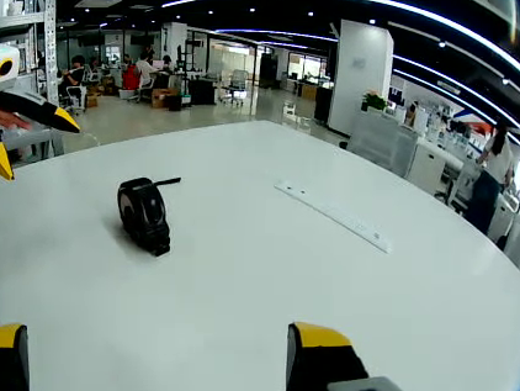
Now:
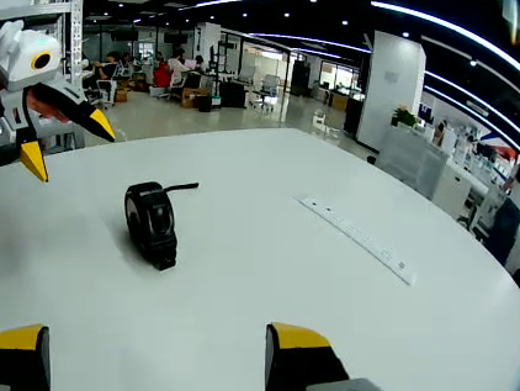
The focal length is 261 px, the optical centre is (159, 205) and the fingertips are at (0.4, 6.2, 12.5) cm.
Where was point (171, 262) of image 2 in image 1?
[166, 247]
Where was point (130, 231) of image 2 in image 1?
[123, 224]
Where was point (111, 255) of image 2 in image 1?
[107, 248]
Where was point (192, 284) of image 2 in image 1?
[186, 271]
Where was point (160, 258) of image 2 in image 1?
[156, 244]
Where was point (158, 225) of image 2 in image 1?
[152, 214]
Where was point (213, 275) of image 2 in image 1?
[205, 258]
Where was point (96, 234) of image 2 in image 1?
[91, 230]
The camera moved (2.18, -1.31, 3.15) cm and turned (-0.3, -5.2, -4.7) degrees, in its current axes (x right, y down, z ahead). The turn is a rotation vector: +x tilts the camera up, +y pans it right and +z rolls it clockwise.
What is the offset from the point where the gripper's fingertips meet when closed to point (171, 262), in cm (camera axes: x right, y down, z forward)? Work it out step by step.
Same point in image 1: (166, 247)
Lens distortion: small
Without the rotation = (166, 247) rotated by (0.3, 5.2, 4.7) degrees = (186, 247)
Shift in x = 186 − 171 = 15 px
Pixels from centre = 186 − 159 = 27 px
Depth = (focal length × move right − pixels from centre × move ahead) / shift = (261 × 2.18 − 27 × 3.15) / 15 = (568.98 − 85.05) / 15 = 483.93 / 15 = 32.3 cm
Right of the camera = (x − centre x) × depth / focal length = (171 − 159) × 32.3 / 261 = 1.5 cm
Down from the camera = (y − centre y) × depth / focal length = (262 − 205) × 32.3 / 261 = 7.1 cm
Offset = (right, down, depth) − fingertips = (1.5, 7.1, 32.3) − (0.4, 6.2, 12.5) = (1.1, 0.9, 19.8) cm
Between the fingers? no
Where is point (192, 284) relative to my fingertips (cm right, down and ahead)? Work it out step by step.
Same point in image 1: (186, 271)
Lens distortion: too large to triangulate
Depth ≈ 30.1 cm
Right of the camera ≈ 3.9 cm
Down from the camera ≈ 9.4 cm
Offset = (right, down, depth) − fingertips = (3.9, 9.4, 30.1) − (0.4, 6.2, 12.5) = (3.5, 3.2, 17.6) cm
Between the fingers? no
